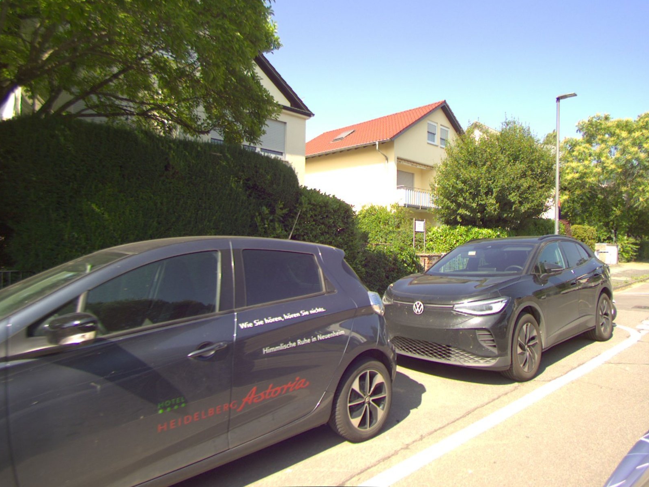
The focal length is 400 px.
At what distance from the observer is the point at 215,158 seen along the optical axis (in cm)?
736

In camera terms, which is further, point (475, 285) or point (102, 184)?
point (102, 184)

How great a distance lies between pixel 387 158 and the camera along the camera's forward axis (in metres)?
22.2

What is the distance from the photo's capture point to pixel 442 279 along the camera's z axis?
501 cm

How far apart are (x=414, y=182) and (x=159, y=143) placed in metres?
20.6

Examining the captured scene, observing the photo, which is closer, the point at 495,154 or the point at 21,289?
the point at 21,289

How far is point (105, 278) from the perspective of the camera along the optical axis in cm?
213

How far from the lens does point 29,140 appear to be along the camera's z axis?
5.64m

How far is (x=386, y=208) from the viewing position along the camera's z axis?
2229cm

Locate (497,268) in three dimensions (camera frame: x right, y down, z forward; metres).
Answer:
(2.16, 0.30, 4.99)

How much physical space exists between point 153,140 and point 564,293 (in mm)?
6502

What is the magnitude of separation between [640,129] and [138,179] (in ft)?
97.2

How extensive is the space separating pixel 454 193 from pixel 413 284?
1187 centimetres

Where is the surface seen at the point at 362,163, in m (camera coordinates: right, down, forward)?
(2.26, -4.54, 23.70)

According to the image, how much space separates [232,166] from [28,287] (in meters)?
5.63

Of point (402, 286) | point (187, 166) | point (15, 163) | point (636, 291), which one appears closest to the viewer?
point (402, 286)

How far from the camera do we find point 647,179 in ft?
83.1

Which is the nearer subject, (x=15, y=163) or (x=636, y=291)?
(x=15, y=163)

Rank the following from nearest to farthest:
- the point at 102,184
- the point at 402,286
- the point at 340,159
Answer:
1. the point at 402,286
2. the point at 102,184
3. the point at 340,159

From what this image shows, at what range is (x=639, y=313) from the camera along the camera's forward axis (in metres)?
8.37

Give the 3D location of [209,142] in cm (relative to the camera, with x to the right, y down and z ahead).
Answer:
(-214, -180, 748)

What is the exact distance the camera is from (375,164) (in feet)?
75.5

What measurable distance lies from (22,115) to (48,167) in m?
0.82
